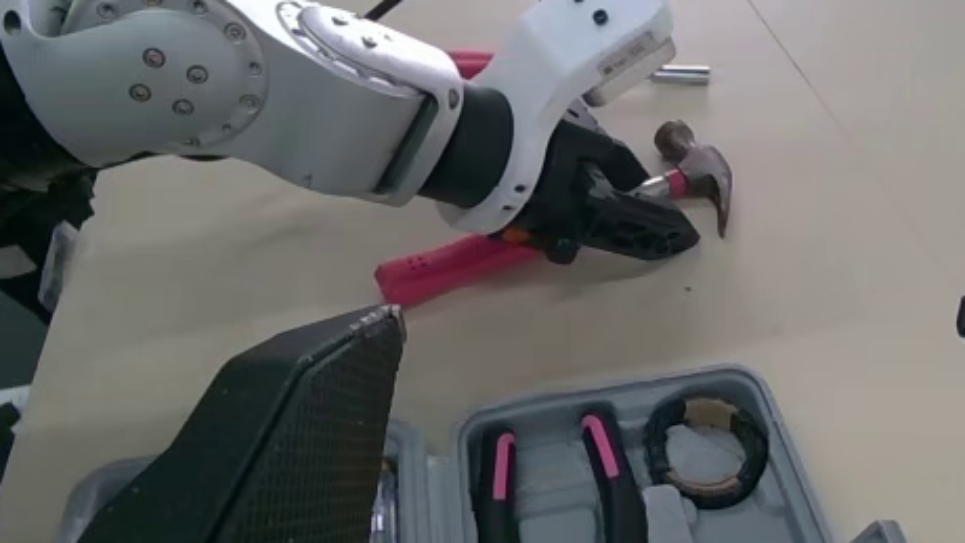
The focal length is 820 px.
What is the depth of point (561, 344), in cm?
33.7
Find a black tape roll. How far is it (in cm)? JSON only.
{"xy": [722, 493], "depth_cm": 27.5}
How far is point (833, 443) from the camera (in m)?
0.30
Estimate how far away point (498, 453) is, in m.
0.28
